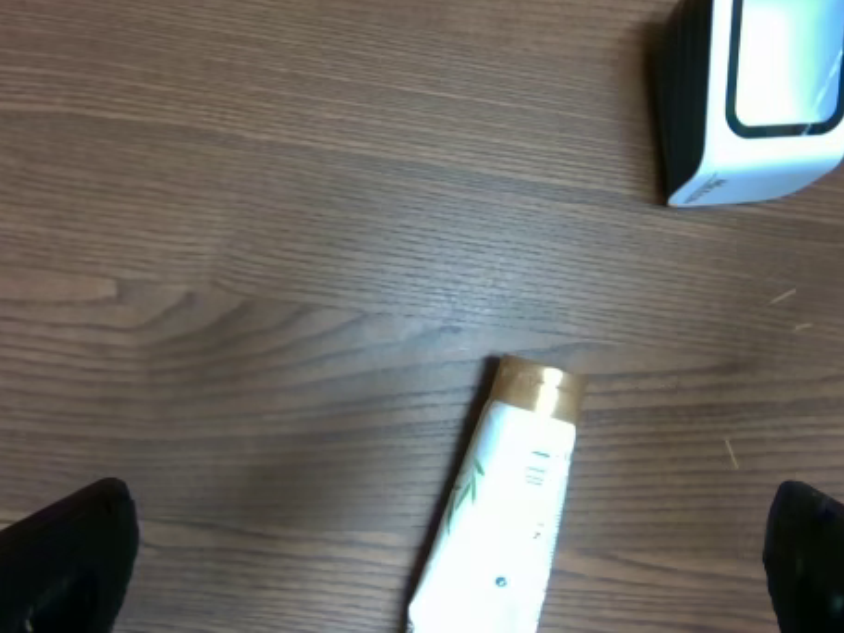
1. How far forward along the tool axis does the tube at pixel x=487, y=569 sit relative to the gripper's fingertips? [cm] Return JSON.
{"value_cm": 14.0}
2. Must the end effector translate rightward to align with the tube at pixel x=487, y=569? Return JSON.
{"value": true}
